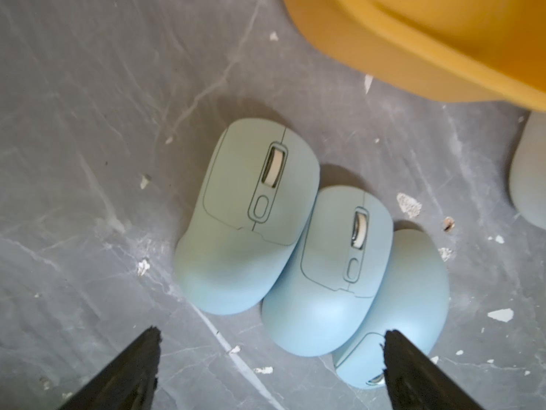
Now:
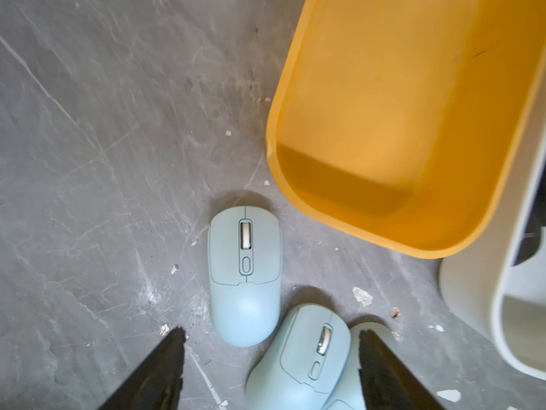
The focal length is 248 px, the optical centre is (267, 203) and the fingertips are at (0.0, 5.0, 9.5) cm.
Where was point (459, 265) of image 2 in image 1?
[545, 150]
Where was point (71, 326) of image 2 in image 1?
[3, 272]
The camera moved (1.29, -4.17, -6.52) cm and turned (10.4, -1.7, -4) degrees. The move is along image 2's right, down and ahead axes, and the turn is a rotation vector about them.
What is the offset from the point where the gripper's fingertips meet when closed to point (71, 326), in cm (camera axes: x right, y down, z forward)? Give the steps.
In image 1: (3, 272)
Lens distortion: small
Corrected for the turn = (3, 272) rotated by (-10.4, 1.7, 4) degrees = (-3, 301)
Disparity in x = -3 - 71 = -74 px
Pixels from centre = -3 - 267 = -270 px
Depth = (focal length × move right - pixels from centre × move ahead) / disparity = (248 × 1.29 - (-270) × (-6.52)) / (-74) = (319.92 - 1760.4) / (-74) = -1440.48 / (-74) = 19.5 cm
Right of the camera ≈ -15.5 cm
Down from the camera ≈ 9.0 cm
From the fingertips = (right, down, depth) - fingertips = (-15.5, 9.0, 19.5) - (0.0, 5.0, 9.5) = (-15.5, 4.0, 10.0) cm
Between the fingers? no
